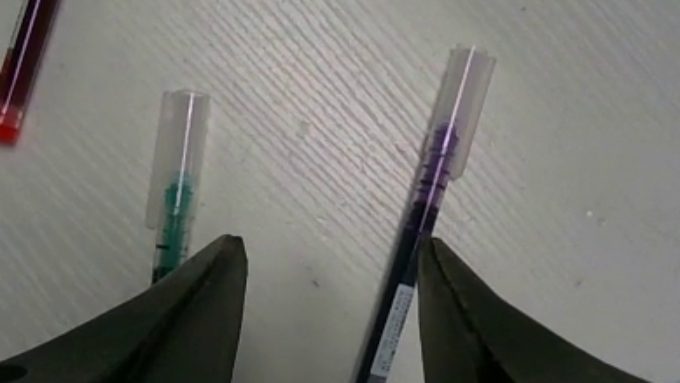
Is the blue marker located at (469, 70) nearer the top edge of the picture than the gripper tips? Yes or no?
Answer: yes
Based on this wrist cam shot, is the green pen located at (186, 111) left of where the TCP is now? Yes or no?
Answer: yes
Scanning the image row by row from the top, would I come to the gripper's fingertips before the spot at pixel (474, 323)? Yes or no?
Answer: yes
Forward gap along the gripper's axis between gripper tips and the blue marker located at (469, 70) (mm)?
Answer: 97 mm
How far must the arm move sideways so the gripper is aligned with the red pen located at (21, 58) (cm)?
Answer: 9.9 cm to the left
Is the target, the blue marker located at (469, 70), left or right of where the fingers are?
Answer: right
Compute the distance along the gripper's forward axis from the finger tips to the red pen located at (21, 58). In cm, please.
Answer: 8.0 cm
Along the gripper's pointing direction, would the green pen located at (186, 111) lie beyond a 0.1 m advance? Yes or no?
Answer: no
